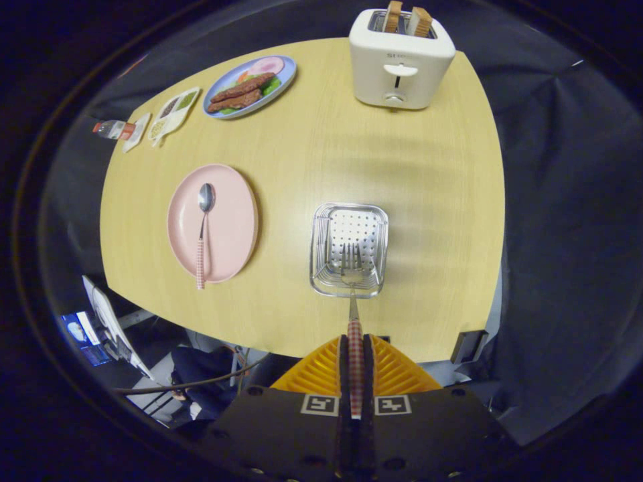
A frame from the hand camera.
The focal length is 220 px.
[request] What is the true 3D distance from pixel (211,165) to pixel (487,182)? (Unit: mm)
[reply] 453 millimeters
[request] From this vantage point, how far off is pixel (311,174)? (Unit: mm)
[reply] 314 millimeters
[request] Is the pink plate at (228,231) nearer than 500 millimeters to the camera or not? Write 1 for yes and 0 for no.
[reply] 1
[request] distance from pixel (222,129) to the pink plate at (228,231)? (Unit: mm)
[reply] 231 millimeters
[request] Going by depth from the camera, is pixel (504,140) the nearer one relative to pixel (347,122)? Write 1 for yes and 0 for no.
[reply] 0
